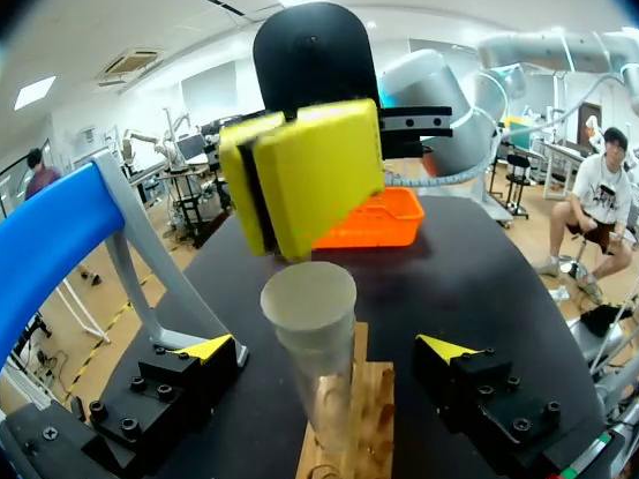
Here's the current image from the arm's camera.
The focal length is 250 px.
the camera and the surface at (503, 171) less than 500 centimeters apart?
Yes.
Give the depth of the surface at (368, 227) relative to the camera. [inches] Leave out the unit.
16.4
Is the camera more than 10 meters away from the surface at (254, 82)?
No.
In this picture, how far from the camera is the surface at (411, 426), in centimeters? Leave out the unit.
17.6
